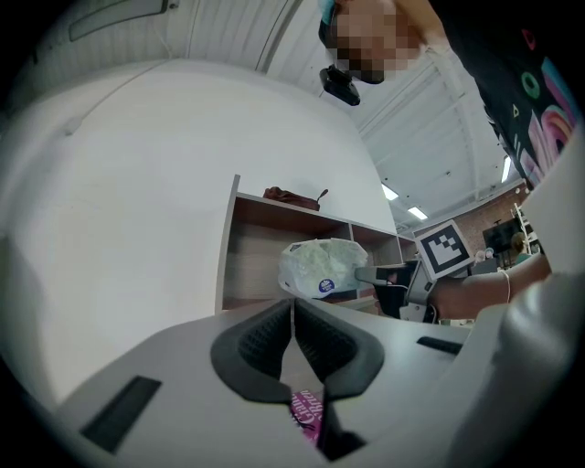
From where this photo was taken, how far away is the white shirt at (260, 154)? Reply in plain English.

I can't find the white shirt in this picture.

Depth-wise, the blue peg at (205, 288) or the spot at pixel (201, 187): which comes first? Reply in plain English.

I can't spot any blue peg.

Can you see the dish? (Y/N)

N

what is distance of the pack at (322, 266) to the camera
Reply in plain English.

Looks like 0.241 m.

